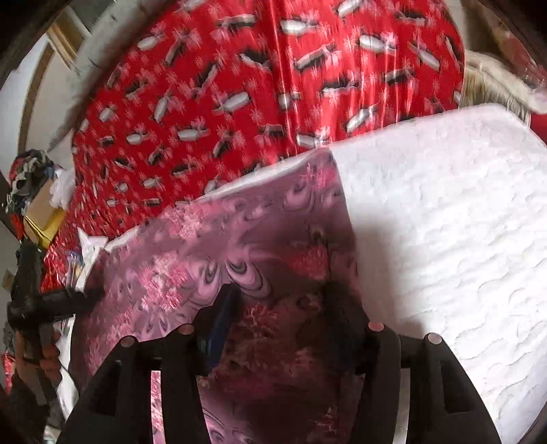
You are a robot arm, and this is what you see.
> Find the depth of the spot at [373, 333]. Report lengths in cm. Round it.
Its depth is about 7 cm.
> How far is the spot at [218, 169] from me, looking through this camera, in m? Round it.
I'd estimate 0.33 m.
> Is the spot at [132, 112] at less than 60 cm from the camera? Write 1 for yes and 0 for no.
1
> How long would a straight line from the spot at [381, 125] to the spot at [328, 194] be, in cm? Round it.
Roughly 20 cm.
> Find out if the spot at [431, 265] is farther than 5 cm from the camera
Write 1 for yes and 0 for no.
1
